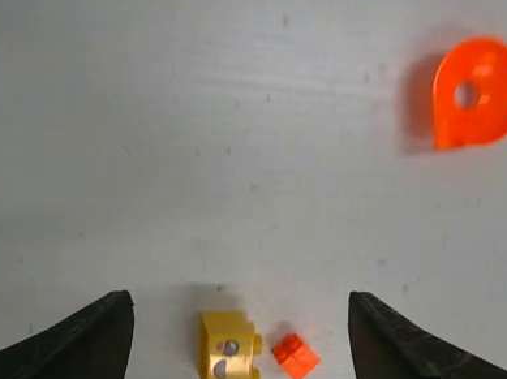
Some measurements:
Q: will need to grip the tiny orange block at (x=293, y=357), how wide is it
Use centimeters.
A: It's about 2.1 cm across.
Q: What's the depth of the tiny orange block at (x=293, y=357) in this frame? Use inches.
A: Approximately 9.2 in.
